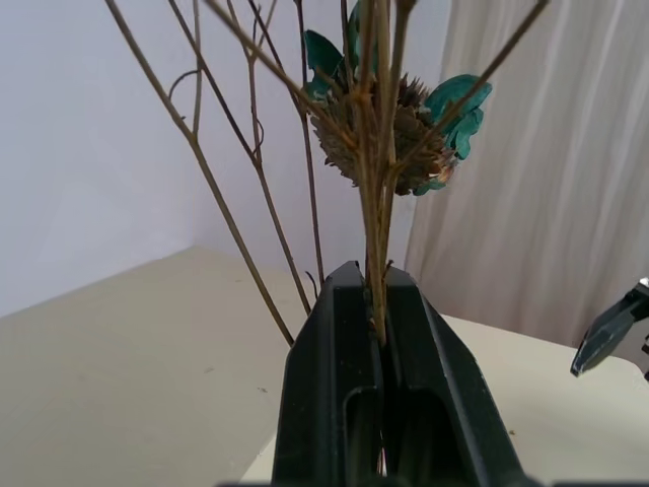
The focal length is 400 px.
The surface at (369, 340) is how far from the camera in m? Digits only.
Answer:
0.066
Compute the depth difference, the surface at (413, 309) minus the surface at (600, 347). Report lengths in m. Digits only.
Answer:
-0.157
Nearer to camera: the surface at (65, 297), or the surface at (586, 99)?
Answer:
surface at (65, 297)
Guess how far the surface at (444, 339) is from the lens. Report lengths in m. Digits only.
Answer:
0.067
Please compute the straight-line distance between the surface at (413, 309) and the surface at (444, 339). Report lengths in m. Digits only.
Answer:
0.007
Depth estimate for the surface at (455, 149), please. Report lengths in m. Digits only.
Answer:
0.099
